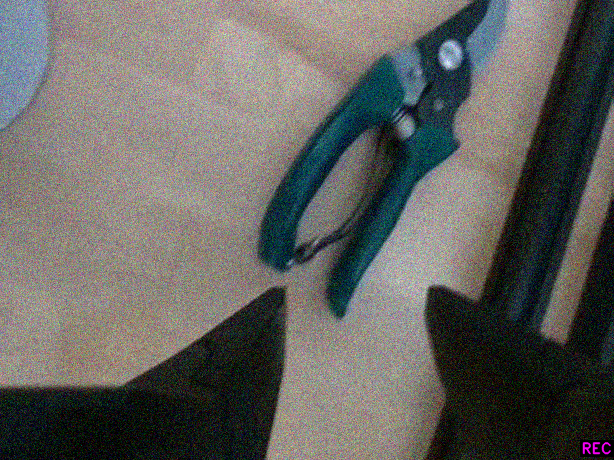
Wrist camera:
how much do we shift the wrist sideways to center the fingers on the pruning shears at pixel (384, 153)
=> Compared with the fingertips, the pruning shears at pixel (384, 153) sit off to the side by 0.020m to the right.
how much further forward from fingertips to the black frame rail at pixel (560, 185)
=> The fingertips would come level with the black frame rail at pixel (560, 185) after a forward move of 0.090m.
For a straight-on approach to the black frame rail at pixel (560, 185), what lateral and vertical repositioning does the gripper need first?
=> Lining up the fingers on the black frame rail at pixel (560, 185) means moving them 0.103m to the right and 0.009m up.
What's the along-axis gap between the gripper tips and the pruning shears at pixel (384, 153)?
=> Along the tool axis, the pruning shears at pixel (384, 153) sit beyond the tool tip by 0.085m.
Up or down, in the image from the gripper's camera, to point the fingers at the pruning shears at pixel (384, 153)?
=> To line up on the pruning shears at pixel (384, 153), the camera view shows the gripper should go up.
